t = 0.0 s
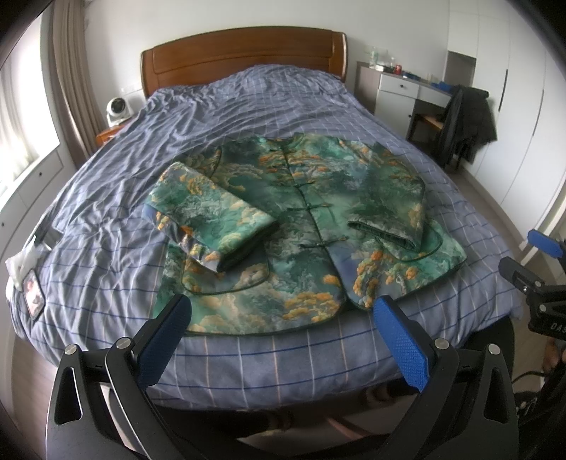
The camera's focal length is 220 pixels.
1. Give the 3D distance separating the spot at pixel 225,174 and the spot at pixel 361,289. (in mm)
382 millimeters.
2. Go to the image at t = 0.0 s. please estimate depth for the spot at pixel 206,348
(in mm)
252 millimeters.
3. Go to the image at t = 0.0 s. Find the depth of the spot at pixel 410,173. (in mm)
474 millimeters.
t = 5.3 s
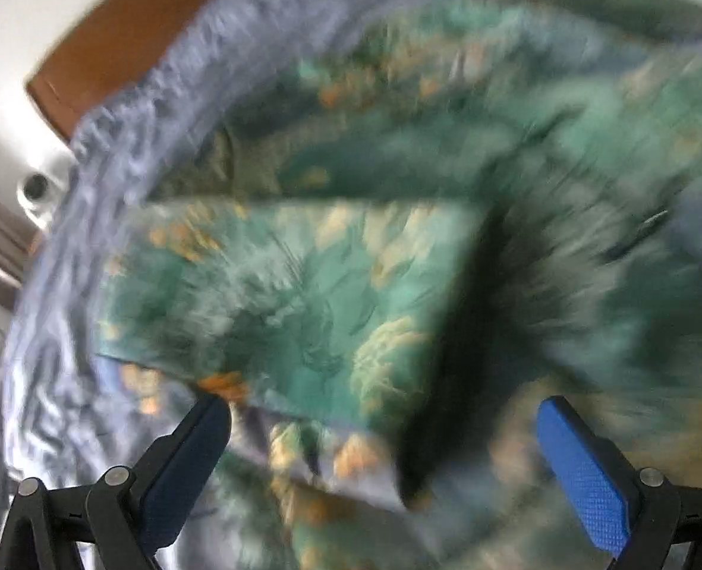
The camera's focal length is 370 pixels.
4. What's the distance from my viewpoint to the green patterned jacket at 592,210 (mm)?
160 millimeters.
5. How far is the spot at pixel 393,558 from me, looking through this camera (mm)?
120 millimeters.
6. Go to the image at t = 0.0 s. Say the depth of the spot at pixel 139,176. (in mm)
506 millimeters.
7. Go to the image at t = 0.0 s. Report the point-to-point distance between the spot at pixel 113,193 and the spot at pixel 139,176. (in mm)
94 millimeters.
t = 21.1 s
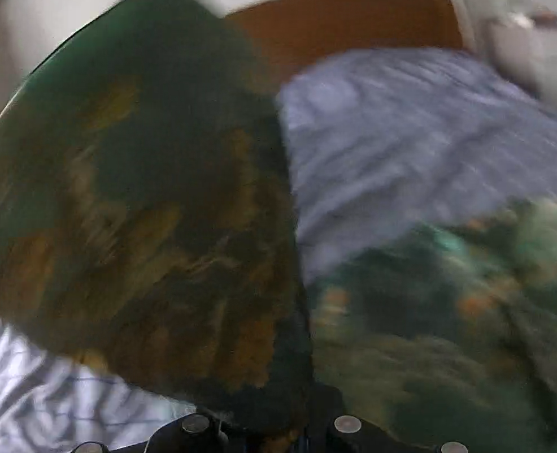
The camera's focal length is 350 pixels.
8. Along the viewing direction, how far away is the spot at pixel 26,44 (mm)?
1571 millimeters.
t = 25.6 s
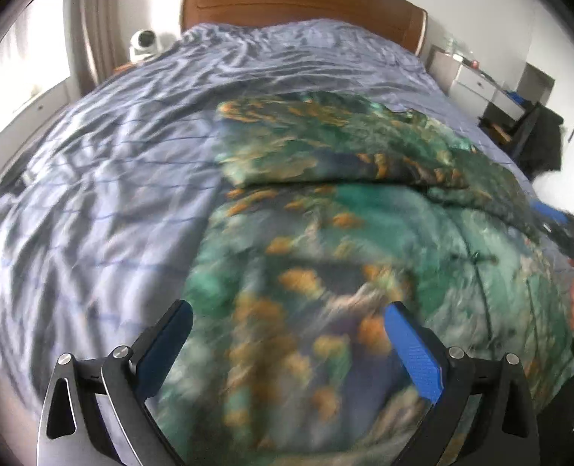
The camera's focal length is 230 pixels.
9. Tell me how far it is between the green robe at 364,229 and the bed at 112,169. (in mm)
301 millimeters.
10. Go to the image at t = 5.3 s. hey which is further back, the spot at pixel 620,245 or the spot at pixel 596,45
The spot at pixel 596,45.
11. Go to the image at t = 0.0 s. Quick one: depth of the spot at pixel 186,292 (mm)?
291 millimeters.
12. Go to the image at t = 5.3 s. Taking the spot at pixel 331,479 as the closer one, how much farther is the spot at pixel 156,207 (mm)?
163 millimeters.
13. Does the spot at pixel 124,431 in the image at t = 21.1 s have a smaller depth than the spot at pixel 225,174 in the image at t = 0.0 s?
Yep.
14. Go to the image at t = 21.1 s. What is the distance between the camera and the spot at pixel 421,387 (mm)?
223 millimeters.
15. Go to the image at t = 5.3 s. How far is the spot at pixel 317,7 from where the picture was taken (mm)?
843 millimeters.
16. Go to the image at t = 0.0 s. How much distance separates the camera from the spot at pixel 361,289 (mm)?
290 millimeters.
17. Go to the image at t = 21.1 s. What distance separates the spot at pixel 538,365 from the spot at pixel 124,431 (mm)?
377 millimeters.
